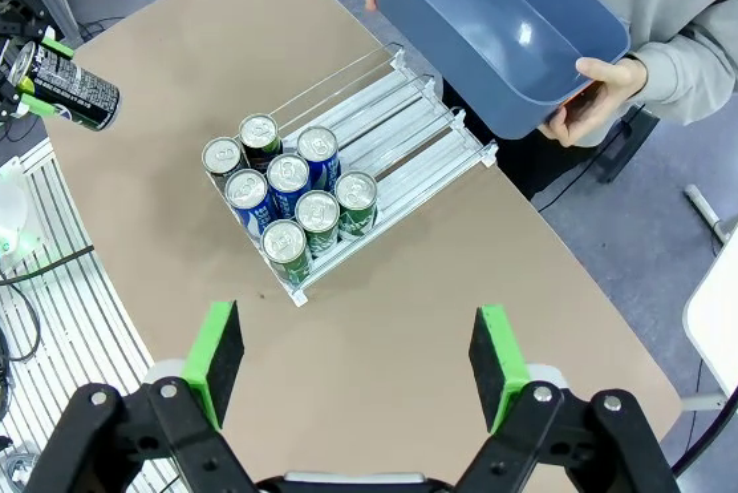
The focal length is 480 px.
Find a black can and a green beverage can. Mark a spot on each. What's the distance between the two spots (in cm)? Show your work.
Black can: pixel (81, 97), depth ≈ 40.0 cm
Green beverage can: pixel (317, 210), depth ≈ 55.5 cm
Offset across the image ≈ 24.5 cm
Depth offset = 55.5 − 40.0 = 15.5 cm
Straight-line distance = √(offset across the image² + depth offset²) = √(24.5² + 15.5²) = 29.0 cm
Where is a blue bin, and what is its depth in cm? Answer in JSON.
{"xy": [495, 13], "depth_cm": 58.1}
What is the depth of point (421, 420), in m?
0.589
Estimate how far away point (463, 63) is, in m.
0.490
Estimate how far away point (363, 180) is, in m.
0.571
